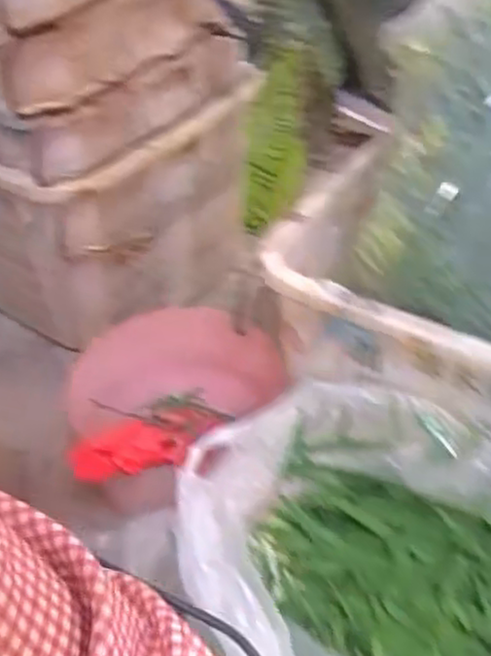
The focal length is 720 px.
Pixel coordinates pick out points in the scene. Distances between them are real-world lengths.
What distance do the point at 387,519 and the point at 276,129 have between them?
1.019m

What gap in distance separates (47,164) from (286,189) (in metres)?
0.650

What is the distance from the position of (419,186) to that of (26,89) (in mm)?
463

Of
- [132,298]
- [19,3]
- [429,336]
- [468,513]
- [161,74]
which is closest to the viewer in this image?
[468,513]

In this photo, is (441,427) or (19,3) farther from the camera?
(19,3)

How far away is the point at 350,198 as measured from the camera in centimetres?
96.6

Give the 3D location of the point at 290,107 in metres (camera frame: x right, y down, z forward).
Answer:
(0.092, -0.470, 1.580)

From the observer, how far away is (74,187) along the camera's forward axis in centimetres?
93.2

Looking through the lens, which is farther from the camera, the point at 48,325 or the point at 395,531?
the point at 48,325

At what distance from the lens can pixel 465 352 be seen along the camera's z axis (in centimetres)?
69.5

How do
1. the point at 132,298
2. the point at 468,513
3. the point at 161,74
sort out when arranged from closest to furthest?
the point at 468,513 → the point at 161,74 → the point at 132,298

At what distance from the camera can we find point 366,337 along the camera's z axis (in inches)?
29.98

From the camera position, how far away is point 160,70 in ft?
3.147

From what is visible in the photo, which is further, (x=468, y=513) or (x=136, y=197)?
(x=136, y=197)

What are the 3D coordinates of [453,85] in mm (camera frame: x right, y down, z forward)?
(223, -261, 812)

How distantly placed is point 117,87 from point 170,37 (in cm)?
12.3

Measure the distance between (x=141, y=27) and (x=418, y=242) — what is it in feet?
1.418

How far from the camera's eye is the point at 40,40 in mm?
816

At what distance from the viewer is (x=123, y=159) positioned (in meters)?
0.975

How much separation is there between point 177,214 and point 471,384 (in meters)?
0.567

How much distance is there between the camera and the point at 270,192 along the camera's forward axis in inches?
58.60

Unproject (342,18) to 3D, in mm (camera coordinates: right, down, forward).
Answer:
(232, -751, 1820)

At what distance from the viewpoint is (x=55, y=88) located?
869 mm
